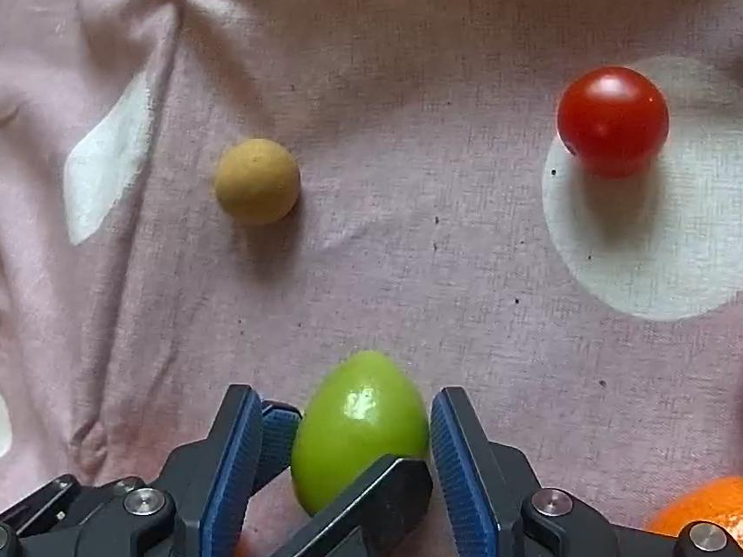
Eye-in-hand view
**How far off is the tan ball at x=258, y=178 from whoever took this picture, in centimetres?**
The tan ball at x=258, y=178 sits about 15.7 centimetres away.

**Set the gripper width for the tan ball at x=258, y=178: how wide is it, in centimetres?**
Probably around 2.6 centimetres.

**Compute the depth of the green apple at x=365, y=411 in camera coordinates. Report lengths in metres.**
It's roughly 0.121 metres from the lens.

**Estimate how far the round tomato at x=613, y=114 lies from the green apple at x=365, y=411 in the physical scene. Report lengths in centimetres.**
Roughly 9.1 centimetres in a straight line.

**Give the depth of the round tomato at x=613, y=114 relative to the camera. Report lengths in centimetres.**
11.3 centimetres or so.

